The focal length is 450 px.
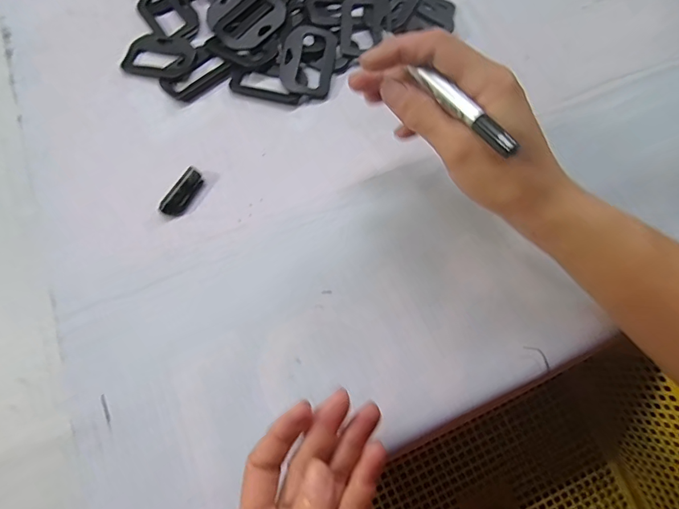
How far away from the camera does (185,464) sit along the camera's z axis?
26.8 centimetres

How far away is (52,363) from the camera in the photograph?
28.9 centimetres

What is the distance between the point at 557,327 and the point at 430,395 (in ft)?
0.31

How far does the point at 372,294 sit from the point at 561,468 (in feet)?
0.85

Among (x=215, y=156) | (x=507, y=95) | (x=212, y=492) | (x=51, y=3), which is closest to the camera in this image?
(x=507, y=95)

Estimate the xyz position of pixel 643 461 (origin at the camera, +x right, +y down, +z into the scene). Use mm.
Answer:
(256, 174, 378)

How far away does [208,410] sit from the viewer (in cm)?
27.7

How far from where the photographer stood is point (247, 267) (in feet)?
1.02

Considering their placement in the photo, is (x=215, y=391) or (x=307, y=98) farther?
(x=307, y=98)

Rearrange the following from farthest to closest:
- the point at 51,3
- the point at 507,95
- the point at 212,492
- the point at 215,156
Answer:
the point at 51,3, the point at 215,156, the point at 212,492, the point at 507,95

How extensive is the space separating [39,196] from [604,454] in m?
0.52

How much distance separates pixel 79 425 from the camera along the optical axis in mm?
275

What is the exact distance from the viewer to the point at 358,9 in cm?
38.4

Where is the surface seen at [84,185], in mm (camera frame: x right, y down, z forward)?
(-192, -52, 338)

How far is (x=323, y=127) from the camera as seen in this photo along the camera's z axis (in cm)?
35.1

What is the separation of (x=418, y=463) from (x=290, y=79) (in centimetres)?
34.0

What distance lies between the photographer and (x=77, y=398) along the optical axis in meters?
0.28

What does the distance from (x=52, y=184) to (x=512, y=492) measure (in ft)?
1.49

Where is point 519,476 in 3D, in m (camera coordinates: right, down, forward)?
(0.158, 0.195, 0.396)

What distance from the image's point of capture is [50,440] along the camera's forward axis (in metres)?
0.27

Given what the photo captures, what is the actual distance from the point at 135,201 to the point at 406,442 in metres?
0.25

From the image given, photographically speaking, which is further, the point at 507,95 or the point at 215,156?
the point at 215,156

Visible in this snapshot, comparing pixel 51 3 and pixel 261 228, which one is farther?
pixel 51 3
